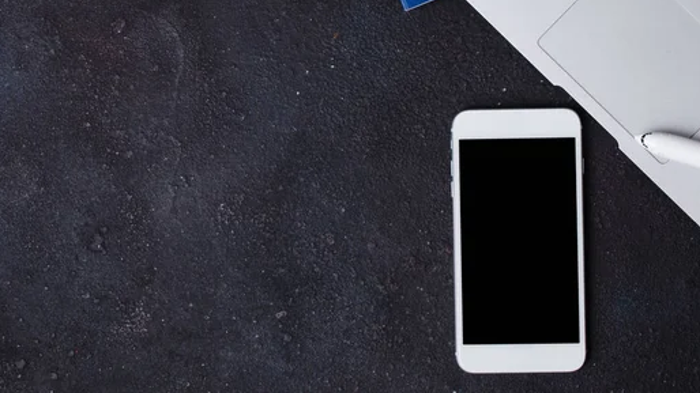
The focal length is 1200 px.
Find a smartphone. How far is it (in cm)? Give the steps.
Position in the image: (519, 241)
Edge pixels: (516, 110), (522, 371)
Size in the image = sqrt((522 - 516)^2 + (371 - 110)^2) = 261 px
True size: about 16.2 cm
Distance = focal length * true size / size in the image = 1200 * 16.2 / 261 = 74.5 cm
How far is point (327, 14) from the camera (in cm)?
75.1
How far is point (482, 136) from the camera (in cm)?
74.1
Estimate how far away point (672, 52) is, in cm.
70.3
